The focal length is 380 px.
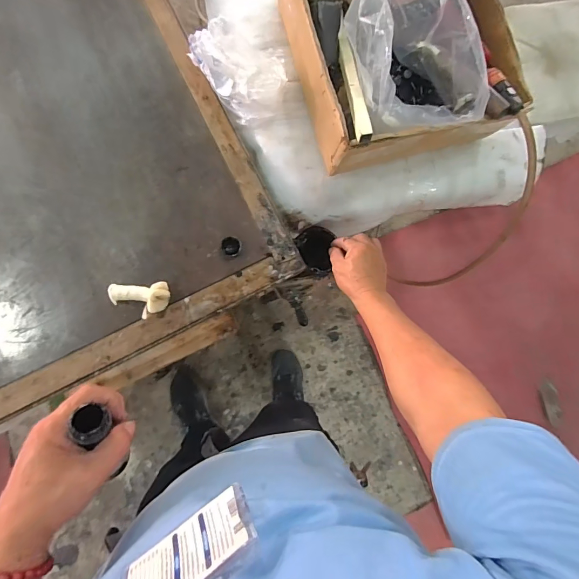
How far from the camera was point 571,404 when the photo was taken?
1318 mm

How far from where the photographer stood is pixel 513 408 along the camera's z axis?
1.401m

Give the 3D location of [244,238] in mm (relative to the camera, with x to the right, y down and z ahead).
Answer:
(-70, -81, 587)

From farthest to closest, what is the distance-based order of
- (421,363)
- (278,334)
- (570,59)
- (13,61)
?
(278,334) > (570,59) > (13,61) > (421,363)

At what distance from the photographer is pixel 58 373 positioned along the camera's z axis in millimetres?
553

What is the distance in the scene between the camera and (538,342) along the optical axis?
1.326 m

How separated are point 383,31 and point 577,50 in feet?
2.513

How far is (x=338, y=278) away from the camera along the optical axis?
573mm

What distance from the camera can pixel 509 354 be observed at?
1377mm

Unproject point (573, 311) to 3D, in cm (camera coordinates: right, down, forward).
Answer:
(100.4, 7.6, 132.4)

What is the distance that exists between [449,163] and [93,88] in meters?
0.578

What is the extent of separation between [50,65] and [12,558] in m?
0.640

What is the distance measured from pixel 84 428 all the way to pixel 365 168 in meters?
0.499

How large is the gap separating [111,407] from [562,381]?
1498 mm

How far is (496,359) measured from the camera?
4.603 ft

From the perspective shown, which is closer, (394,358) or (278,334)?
(394,358)

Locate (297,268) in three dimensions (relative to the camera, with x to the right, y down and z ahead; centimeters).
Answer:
(1.3, -3.3, 58.8)

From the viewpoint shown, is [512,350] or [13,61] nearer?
[13,61]

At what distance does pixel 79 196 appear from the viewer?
1.831ft

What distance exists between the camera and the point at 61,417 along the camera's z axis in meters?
0.327

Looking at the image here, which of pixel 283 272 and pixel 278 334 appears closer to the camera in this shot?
pixel 283 272

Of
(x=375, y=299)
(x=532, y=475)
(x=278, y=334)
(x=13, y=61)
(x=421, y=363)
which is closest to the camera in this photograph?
(x=532, y=475)

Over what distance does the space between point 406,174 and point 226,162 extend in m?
0.294
